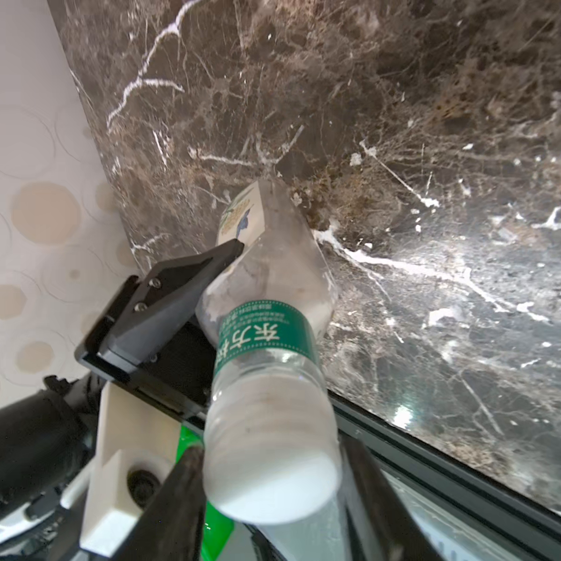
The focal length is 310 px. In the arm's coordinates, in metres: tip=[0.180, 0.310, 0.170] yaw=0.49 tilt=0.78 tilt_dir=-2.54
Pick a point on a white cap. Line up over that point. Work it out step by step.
White cap: pixel (275, 486)
Going straight down, the gripper lands at: (275, 458)
Offset right in the image ~ 0.007 m
Offset up in the image ~ 0.003 m
Image right, in the arm's axes = (cos(yaw), sin(yaw)) = (cos(0.49), sin(0.49)) = (0.882, 0.471)
Image up, in the arm's axes = (-sin(yaw), cos(yaw)) = (-0.471, 0.882)
Move = offset right * image right + offset up * image up = 0.007 * (0.882, 0.471) + 0.003 * (-0.471, 0.882) = (0.005, 0.006) m
Goal = tip + move = (0.180, 0.310) + (0.005, 0.006) = (0.185, 0.316) m
Length of the move = sqrt(0.005**2 + 0.006**2) = 0.008 m
Lined up to begin with (within 0.02 m)? 0.008 < 0.02, so yes
